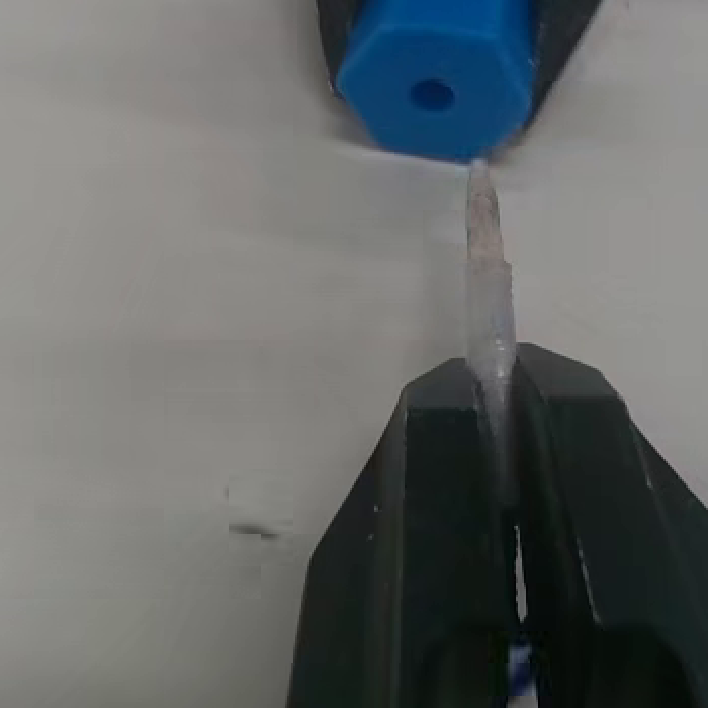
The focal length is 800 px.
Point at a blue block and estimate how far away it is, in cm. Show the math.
Location: (433, 73)
Endpoints: (357, 24), (531, 50)
Apparent span = √((531 − 357)² + (50 − 24)²) = 176 px
True span ≈ 2.7 cm
Depth = focal length × true span ÷ apparent span = 800 × 2.7 ÷ 176 = 12.3 cm
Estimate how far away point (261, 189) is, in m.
0.128
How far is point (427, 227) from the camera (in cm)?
12.8
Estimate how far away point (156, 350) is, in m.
0.113
